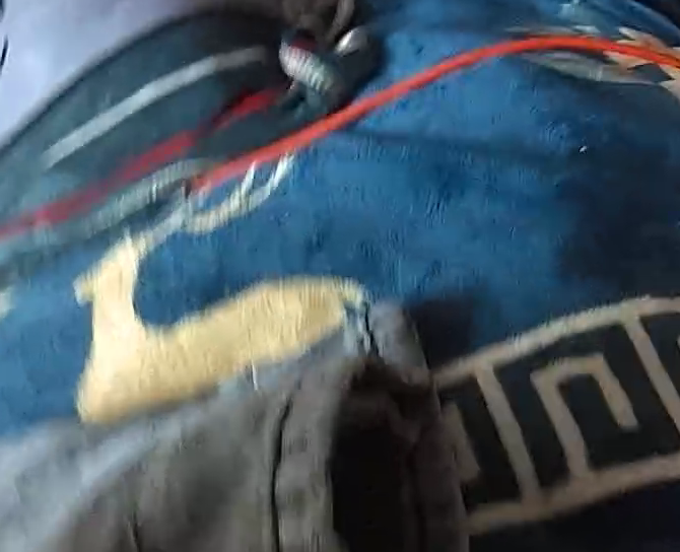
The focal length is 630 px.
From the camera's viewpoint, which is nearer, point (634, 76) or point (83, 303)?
point (634, 76)

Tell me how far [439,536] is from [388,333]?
0.248 feet

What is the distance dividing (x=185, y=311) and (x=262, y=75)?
0.161 metres

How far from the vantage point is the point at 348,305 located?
0.245m

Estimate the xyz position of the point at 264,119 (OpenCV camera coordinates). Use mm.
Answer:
(-42, -93, 356)

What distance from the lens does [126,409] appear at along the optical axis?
0.264 meters

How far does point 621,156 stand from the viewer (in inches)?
9.50

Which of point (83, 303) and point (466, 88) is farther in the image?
point (83, 303)

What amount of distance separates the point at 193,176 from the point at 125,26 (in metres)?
0.127

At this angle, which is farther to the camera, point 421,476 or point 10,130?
point 10,130

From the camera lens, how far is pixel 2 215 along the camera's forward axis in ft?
1.400

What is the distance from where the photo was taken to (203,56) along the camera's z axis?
36.4 centimetres

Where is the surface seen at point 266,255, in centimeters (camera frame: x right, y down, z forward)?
(-3.3, -1.0, 28.7)

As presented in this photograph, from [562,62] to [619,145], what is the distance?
0.071 metres

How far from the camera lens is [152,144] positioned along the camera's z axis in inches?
14.68

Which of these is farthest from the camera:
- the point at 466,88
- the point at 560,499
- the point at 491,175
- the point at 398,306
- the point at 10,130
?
the point at 10,130

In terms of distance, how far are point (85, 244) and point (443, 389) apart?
270 mm

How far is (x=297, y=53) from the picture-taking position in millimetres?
358

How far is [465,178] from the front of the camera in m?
0.262

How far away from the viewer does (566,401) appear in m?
0.179

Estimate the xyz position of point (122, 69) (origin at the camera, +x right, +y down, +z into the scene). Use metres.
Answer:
(-0.136, -0.141, 0.376)

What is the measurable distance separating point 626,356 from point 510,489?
0.189 feet

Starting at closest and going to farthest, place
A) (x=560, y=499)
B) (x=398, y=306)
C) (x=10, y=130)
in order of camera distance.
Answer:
(x=560, y=499)
(x=398, y=306)
(x=10, y=130)
